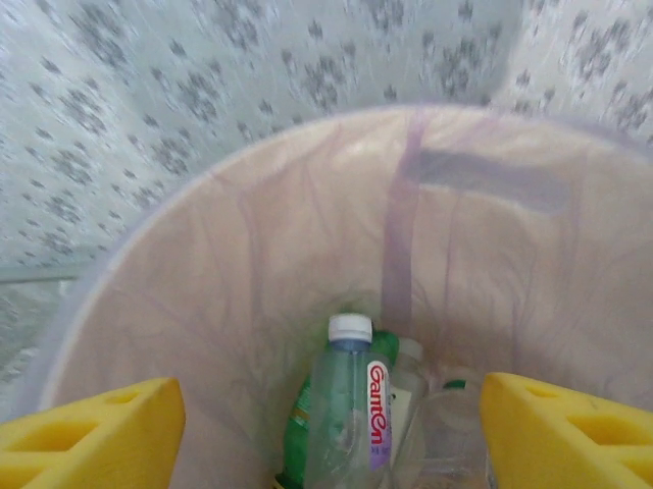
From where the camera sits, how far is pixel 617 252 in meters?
0.18

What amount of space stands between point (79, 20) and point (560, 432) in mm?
397

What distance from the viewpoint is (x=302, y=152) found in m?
0.21

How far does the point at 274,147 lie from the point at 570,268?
171mm

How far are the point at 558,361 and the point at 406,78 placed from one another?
25.3 cm

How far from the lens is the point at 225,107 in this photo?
1.226 ft

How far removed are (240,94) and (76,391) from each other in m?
0.28

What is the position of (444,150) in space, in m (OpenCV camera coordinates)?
(0.061, -0.050, 0.208)

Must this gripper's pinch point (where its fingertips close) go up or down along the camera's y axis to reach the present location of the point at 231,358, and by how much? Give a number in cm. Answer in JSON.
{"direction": "down", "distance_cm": 4.1}

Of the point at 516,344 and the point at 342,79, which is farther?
the point at 342,79

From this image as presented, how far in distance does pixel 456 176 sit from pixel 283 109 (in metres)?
0.21

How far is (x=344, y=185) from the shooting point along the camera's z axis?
0.769 feet

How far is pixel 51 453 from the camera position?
0.199 ft

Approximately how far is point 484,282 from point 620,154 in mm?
132

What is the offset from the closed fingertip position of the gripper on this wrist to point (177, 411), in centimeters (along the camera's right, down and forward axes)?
(-3.6, 0.3, -0.2)

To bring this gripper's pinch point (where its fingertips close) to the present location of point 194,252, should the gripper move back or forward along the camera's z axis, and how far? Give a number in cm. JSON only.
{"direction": "forward", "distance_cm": 11.7}

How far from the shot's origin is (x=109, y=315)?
0.17 metres

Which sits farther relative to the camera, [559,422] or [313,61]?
[313,61]

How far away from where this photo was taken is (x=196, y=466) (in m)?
0.22

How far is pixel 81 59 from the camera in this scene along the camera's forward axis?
336 mm

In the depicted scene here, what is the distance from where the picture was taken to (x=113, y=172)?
17.44 inches

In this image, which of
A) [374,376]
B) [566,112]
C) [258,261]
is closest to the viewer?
[258,261]

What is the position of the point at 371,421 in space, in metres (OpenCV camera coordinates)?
(0.033, 0.134, 0.300)

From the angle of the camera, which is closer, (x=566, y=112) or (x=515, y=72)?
(x=515, y=72)

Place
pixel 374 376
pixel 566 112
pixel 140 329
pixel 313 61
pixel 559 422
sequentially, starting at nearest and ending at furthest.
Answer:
pixel 559 422
pixel 140 329
pixel 374 376
pixel 313 61
pixel 566 112

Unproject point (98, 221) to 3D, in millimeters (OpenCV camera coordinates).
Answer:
(-298, -30, 514)

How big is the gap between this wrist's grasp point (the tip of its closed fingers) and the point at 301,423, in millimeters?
242
